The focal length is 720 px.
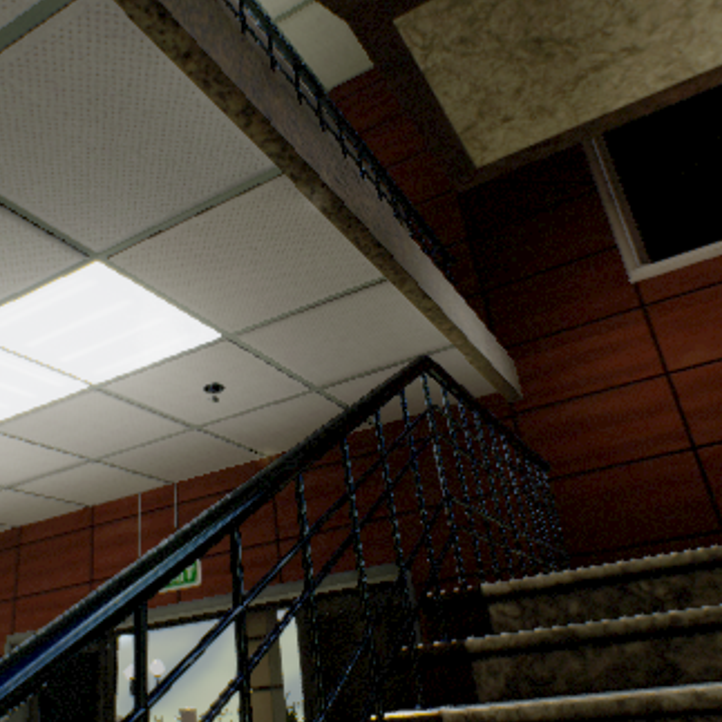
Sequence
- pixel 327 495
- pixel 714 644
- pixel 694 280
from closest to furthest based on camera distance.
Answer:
pixel 714 644
pixel 694 280
pixel 327 495

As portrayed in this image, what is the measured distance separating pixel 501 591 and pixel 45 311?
244 cm

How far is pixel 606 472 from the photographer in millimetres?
4790

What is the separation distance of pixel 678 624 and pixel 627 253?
3.65 metres

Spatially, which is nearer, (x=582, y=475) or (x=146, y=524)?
(x=582, y=475)

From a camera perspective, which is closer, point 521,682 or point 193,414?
point 521,682

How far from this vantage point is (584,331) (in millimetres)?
5149

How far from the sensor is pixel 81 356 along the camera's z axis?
3854 millimetres

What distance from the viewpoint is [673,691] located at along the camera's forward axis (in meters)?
1.68

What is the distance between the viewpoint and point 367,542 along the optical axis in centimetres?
532

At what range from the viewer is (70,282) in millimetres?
3188

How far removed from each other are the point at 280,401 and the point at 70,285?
6.41 ft

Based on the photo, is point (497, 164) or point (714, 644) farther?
point (497, 164)

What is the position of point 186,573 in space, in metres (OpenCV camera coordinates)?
(-1.49, 1.77, 5.90)

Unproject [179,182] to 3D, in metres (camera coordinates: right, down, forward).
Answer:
(-0.71, -0.69, 2.69)

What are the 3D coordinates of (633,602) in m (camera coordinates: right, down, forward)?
(0.82, 0.74, 2.32)

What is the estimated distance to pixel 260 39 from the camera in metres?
3.61

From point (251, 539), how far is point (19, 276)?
3302mm

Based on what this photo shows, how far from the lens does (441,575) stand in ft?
16.5

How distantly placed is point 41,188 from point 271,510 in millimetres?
3699

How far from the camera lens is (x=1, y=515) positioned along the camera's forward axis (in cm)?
647

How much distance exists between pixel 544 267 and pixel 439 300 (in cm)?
192

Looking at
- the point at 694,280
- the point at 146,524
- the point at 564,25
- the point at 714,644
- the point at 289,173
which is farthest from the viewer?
the point at 146,524
